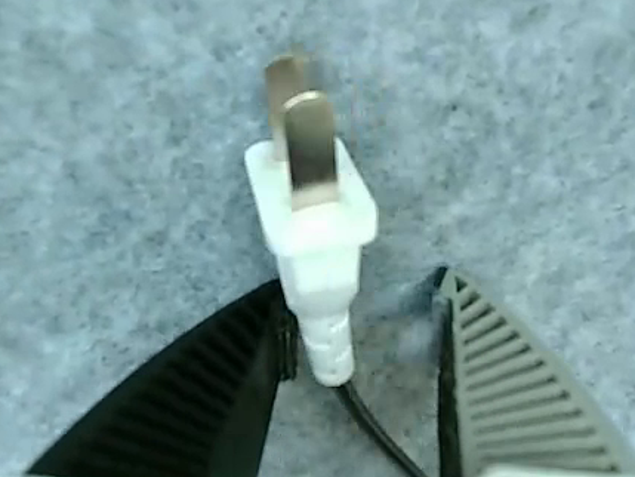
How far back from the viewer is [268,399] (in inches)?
4.73

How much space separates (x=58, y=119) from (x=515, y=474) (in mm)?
94

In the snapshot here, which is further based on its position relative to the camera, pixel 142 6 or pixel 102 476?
pixel 142 6

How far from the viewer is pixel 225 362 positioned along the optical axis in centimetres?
10.8

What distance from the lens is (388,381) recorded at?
0.155 metres

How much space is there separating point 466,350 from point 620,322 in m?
0.062

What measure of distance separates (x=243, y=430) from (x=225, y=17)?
6.8cm

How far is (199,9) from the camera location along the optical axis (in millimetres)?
112

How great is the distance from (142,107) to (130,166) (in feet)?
0.040

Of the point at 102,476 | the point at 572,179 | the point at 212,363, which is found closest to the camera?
the point at 102,476

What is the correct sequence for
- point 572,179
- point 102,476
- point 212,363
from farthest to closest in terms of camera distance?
point 572,179, point 212,363, point 102,476

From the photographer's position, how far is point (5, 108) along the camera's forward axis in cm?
11.7

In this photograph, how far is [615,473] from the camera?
0.082m

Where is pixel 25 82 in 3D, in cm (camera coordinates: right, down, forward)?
(-5.1, -2.7, 11.6)

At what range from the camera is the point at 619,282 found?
0.145 metres

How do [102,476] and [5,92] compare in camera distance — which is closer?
[102,476]

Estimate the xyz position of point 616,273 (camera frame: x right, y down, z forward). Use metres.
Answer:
(0.064, 0.007, 0.144)

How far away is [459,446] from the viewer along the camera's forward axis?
0.288 ft

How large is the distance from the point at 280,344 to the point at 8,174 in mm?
59

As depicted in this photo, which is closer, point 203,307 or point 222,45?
point 222,45

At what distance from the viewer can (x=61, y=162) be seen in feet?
0.405

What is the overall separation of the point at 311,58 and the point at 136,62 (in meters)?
0.031

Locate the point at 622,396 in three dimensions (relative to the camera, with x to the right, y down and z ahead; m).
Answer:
(0.072, 0.037, 0.161)
